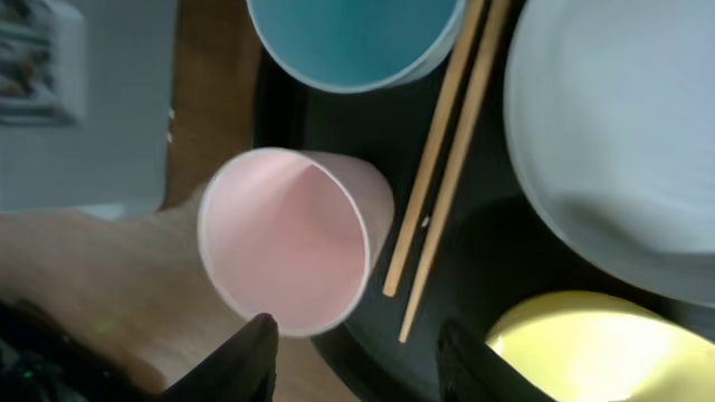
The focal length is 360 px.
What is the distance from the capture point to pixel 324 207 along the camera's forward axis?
0.20 meters

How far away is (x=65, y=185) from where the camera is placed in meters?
0.20

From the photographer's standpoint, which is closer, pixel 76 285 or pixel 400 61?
pixel 400 61

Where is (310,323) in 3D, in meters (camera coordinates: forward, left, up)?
(0.143, 0.017, -0.049)

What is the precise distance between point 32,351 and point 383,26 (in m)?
0.43

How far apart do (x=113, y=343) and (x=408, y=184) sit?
0.32m

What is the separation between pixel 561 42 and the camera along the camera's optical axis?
0.16m

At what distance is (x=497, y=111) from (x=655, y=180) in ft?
0.25

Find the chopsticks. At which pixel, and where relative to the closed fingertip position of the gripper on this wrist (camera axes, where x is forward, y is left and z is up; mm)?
(449, 178), offset (97, -51, 47)

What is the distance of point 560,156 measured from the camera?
17.6 cm

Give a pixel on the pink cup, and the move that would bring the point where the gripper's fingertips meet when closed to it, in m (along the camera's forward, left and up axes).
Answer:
(284,241), offset (0.084, 0.034, 0.014)

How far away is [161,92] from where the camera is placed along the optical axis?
24.4cm

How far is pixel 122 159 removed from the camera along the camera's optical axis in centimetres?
23.2

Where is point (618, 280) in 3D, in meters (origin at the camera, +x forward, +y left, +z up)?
(0.180, -0.132, -0.040)

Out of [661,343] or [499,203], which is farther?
[499,203]

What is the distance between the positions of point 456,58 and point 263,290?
0.14 m

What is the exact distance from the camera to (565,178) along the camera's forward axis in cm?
17.7

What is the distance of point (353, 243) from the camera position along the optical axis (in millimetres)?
203

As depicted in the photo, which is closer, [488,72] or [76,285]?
[488,72]
